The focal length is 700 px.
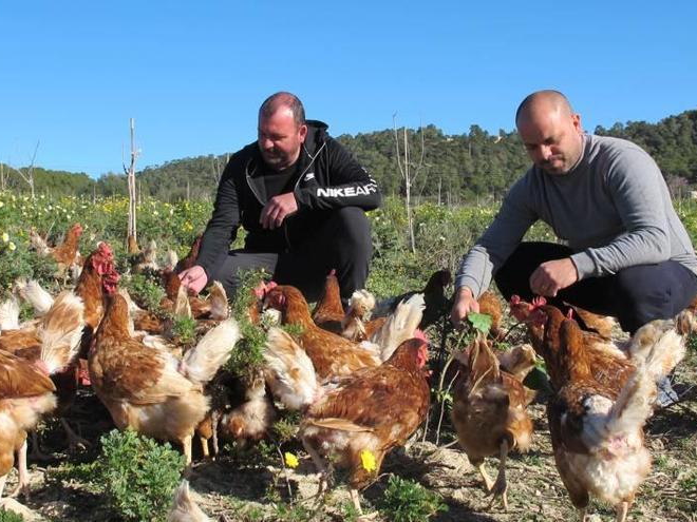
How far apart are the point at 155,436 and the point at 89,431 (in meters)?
0.96

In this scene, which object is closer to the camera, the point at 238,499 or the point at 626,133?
the point at 238,499

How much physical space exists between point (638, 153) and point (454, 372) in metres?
1.93

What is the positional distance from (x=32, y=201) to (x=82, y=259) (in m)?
5.61

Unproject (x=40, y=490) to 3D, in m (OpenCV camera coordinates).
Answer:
(-1.68, 1.26, 3.82)

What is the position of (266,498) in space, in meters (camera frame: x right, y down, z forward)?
(-0.44, 1.27, 3.75)

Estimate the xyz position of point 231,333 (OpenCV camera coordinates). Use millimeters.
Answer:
(-663, 414, 3970)

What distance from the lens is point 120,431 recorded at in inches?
160

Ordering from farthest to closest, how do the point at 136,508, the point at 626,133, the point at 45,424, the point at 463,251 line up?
the point at 626,133
the point at 463,251
the point at 45,424
the point at 136,508

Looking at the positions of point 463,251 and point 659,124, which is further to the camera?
point 659,124

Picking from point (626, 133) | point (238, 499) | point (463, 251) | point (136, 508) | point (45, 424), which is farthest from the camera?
point (626, 133)

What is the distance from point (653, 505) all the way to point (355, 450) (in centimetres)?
169

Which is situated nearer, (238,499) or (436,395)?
(238,499)

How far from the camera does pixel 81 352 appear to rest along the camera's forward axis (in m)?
4.76

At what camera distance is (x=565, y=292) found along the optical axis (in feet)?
17.6

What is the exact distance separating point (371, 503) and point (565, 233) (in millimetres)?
2419

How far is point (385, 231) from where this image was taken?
507 inches

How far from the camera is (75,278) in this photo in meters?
9.30

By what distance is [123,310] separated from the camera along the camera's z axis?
4.29m

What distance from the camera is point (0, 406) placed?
11.8ft

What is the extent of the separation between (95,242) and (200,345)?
898 cm

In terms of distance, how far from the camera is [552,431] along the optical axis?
3.45m

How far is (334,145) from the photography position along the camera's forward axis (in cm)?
651
